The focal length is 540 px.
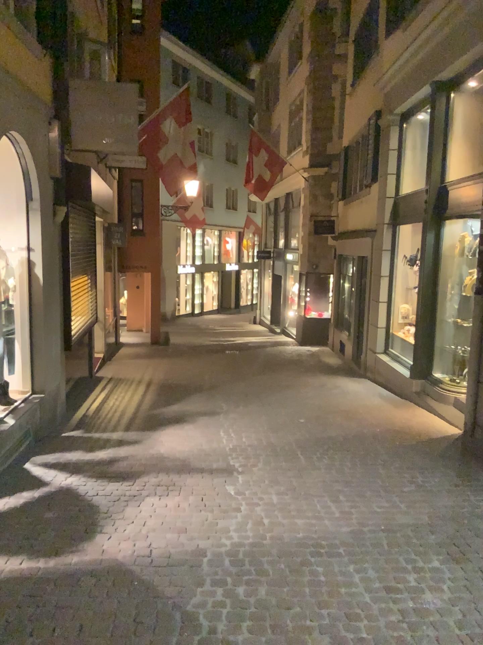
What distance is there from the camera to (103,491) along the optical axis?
4.09 metres

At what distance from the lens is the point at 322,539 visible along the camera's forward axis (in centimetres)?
344

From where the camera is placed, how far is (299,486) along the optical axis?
4.36 metres

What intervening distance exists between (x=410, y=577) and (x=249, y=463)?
2037 mm

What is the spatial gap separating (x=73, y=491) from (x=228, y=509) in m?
1.20

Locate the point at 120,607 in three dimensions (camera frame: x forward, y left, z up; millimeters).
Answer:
(2648, 591, -1438)

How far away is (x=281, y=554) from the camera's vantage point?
3.22 metres

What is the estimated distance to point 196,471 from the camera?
15.1ft

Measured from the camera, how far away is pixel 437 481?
14.9 ft

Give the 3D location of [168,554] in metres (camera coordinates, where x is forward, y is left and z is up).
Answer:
(3.18, 0.43, -1.41)

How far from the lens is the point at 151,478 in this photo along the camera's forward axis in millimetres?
4379

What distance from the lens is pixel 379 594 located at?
112 inches

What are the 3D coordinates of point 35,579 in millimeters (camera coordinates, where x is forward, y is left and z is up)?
(2861, 1094, -1406)

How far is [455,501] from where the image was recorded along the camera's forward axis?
13.5ft
